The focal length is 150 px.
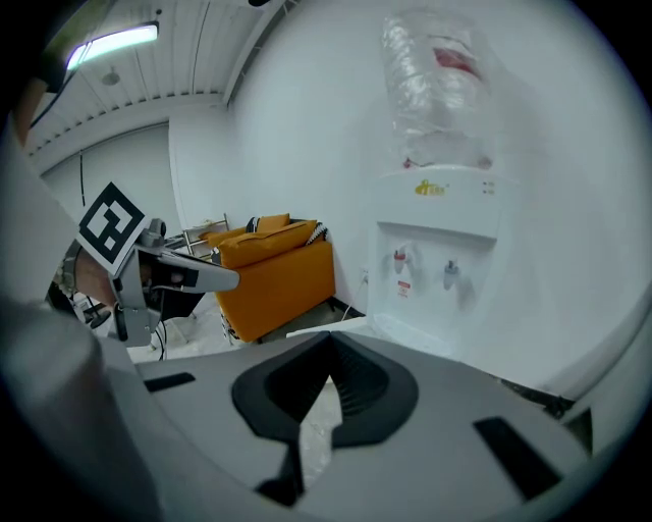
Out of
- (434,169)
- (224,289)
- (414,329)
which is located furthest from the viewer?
(414,329)

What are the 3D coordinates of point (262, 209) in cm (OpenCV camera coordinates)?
(-79.7, -53.8, 162.8)

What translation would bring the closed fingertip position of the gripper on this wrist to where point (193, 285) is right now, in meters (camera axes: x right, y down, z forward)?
(-0.133, -0.023, 0.015)

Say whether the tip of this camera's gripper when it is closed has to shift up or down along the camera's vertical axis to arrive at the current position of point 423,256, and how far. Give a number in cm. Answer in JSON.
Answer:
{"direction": "up", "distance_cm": 5.3}

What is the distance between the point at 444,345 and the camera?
12.04 inches

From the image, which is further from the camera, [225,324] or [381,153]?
[225,324]

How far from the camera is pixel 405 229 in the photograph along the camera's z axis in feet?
1.063

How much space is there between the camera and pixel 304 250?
0.827 metres

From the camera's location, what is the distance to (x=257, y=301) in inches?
26.61

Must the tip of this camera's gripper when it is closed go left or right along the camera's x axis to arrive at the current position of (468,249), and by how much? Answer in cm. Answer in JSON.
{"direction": "right", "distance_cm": 26.7}

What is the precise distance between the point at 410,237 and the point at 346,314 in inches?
34.02

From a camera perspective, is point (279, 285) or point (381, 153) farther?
point (279, 285)

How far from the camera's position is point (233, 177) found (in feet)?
6.739

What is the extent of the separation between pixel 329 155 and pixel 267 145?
0.879m

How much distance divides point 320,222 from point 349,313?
64.3 cm

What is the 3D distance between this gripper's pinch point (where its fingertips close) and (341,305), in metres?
1.001

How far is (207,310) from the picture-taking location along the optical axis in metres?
1.107

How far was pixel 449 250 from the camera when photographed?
26.7cm

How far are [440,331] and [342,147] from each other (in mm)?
825

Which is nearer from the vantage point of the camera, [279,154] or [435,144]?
[435,144]

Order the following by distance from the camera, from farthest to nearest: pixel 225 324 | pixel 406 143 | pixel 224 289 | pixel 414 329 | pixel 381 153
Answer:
pixel 225 324, pixel 381 153, pixel 414 329, pixel 406 143, pixel 224 289

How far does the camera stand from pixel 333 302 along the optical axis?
44.39 inches

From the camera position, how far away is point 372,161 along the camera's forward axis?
574 mm

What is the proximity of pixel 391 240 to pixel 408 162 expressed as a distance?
0.196 metres

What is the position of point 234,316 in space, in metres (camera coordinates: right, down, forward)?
(-0.452, 0.279, 0.618)

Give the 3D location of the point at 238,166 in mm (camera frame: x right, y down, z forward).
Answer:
(-1471, -1420, 2005)

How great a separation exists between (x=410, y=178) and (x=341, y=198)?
543 mm
